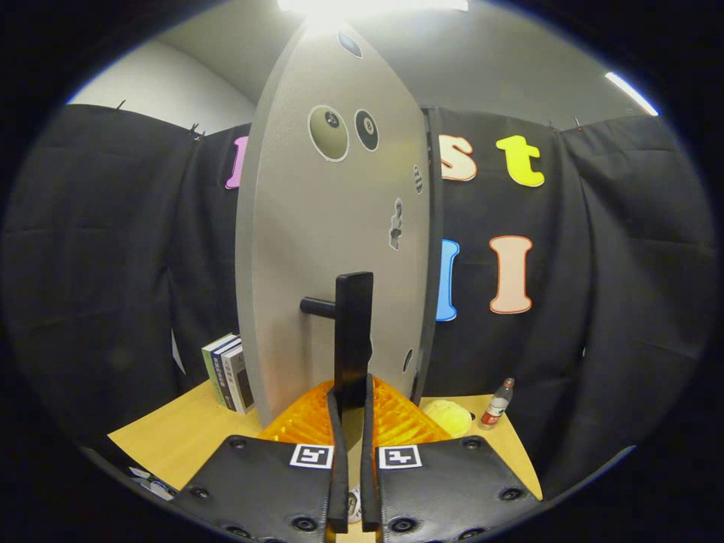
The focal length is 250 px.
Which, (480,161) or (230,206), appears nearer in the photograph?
(480,161)

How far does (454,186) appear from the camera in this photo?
79.7cm

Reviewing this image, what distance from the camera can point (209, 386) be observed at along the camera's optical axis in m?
0.727

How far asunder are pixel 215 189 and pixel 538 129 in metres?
1.502

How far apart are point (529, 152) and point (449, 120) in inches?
14.28

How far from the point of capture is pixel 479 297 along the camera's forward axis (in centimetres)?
79.7

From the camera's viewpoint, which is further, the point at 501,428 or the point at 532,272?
the point at 532,272

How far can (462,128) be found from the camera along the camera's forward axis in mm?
780

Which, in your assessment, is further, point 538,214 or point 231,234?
point 231,234

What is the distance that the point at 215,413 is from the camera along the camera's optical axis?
0.576 m

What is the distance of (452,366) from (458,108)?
1.234 m

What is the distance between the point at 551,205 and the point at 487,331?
61.8 cm

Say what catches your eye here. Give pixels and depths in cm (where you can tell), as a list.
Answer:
- black vertical bar handle [354,325]
- light wooden table [189,434]: 43.5 cm
- grey shoe cabinet door [317,250]
- small bottle [498,403]: 57.2 cm

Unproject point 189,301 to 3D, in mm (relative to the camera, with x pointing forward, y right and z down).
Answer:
(934, -794, 148)

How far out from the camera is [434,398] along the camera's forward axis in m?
0.796

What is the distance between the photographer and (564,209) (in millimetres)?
689

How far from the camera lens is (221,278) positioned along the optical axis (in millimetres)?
925

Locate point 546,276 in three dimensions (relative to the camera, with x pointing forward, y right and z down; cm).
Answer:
(73.4, 68.4, 1.2)
